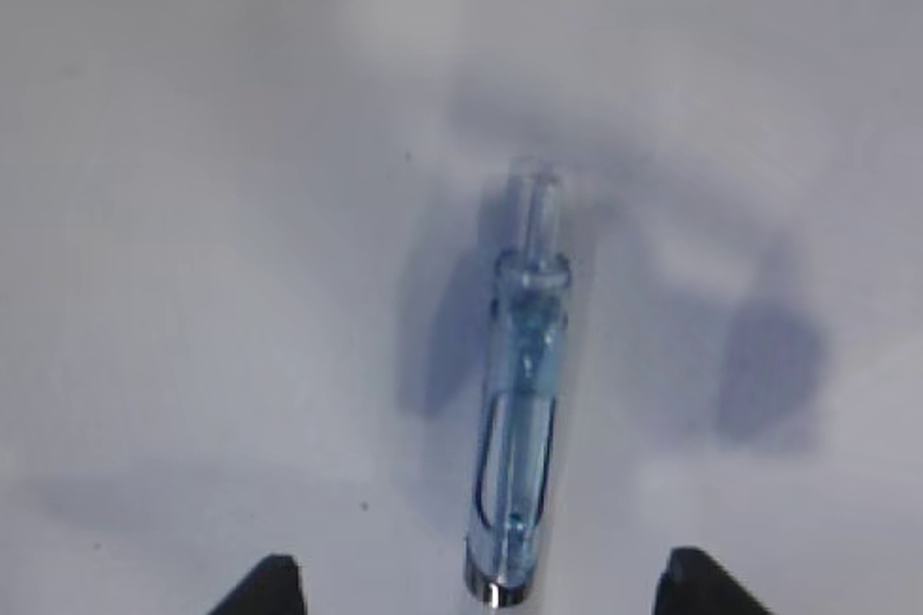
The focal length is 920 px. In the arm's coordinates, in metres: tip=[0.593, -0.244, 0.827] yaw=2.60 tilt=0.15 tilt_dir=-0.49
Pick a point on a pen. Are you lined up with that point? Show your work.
Pen: pixel (529, 308)
Spot straight below the gripper: (490, 494)
Error right in the picture ≈ 0.004 m
Error up in the picture ≈ 0.028 m
Picture right, in the arm's axes = (cos(yaw), sin(yaw)) = (cos(2.60), sin(2.60)) = (-0.857, 0.516)
Picture up, in the arm's axes = (-sin(yaw), cos(yaw)) = (-0.516, -0.857)
Move = error right * picture right + error up * picture up = 0.004 * (-0.857, 0.516) + 0.028 * (-0.516, -0.857) = (-0.018, -0.022) m
New position = tip + move = (0.593, -0.244) + (-0.018, -0.022) = (0.575, -0.266) m
Distance to move = sqrt((-0.018)^2 + (-0.022)^2) = 0.028 m
Lined up (within 0.02 m)? 0.028 >= 0.02, so no
